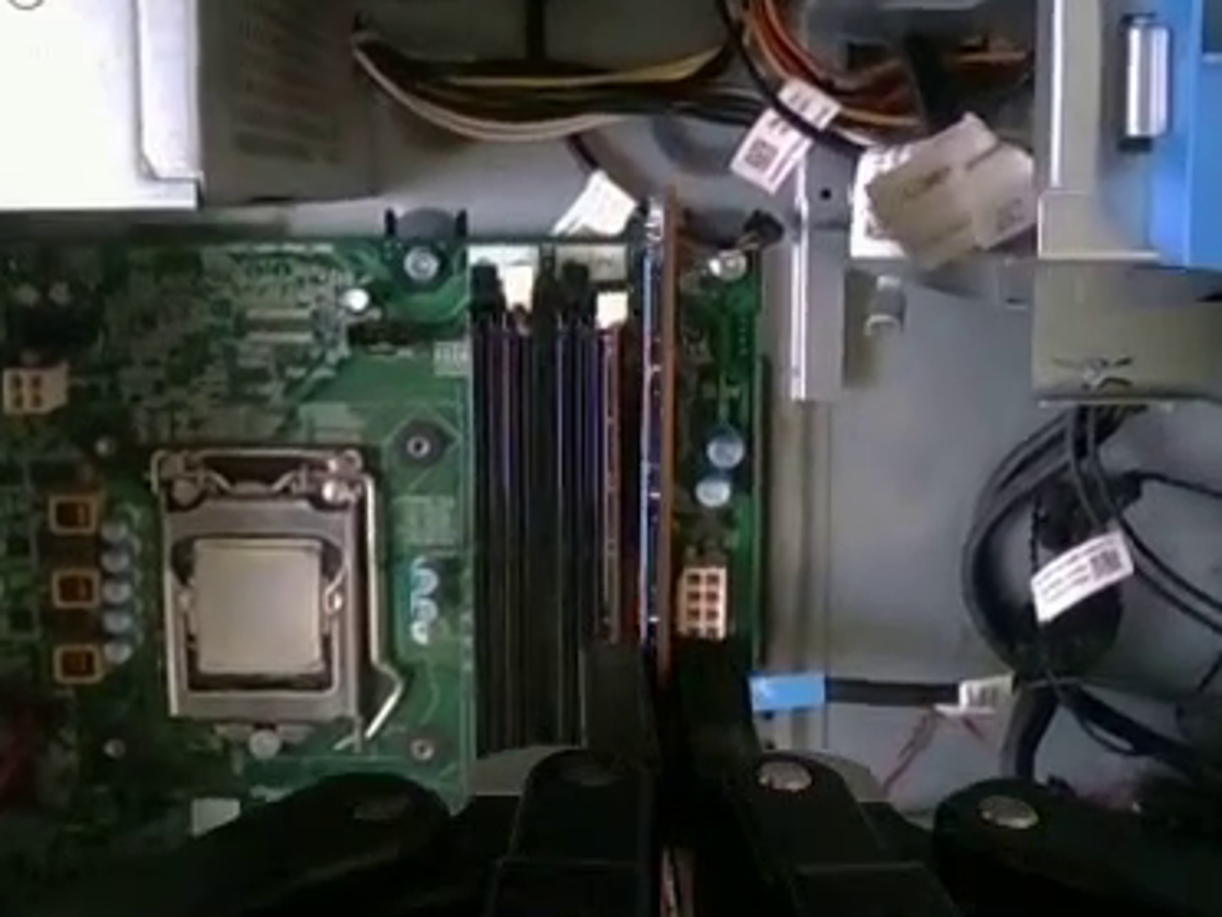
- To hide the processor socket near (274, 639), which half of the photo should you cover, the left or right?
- left
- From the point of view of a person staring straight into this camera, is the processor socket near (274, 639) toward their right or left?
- right
